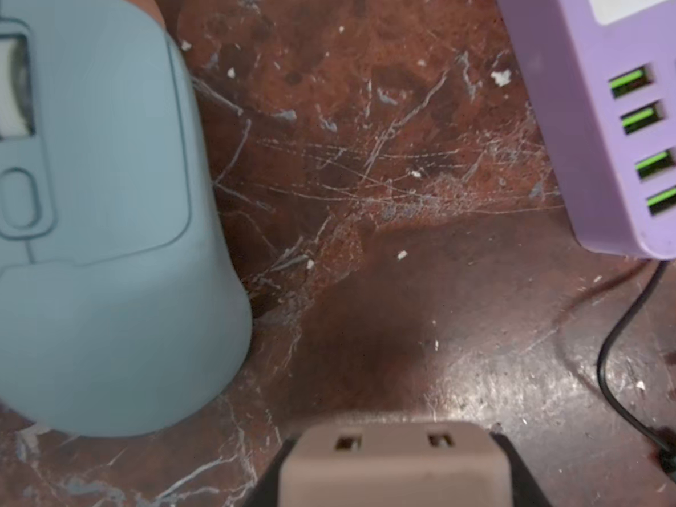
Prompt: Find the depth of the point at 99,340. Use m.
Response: Roughly 0.091 m from the viewpoint.

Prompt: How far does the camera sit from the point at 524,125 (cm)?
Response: The camera is 12.0 cm from the point at 524,125.

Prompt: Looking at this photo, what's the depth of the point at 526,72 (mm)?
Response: The camera is 115 mm from the point at 526,72.

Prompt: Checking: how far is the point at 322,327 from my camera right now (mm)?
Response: It's 133 mm away.

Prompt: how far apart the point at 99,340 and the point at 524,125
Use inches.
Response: Around 5.1 in, point to point.

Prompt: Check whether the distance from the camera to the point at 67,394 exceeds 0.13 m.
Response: No.

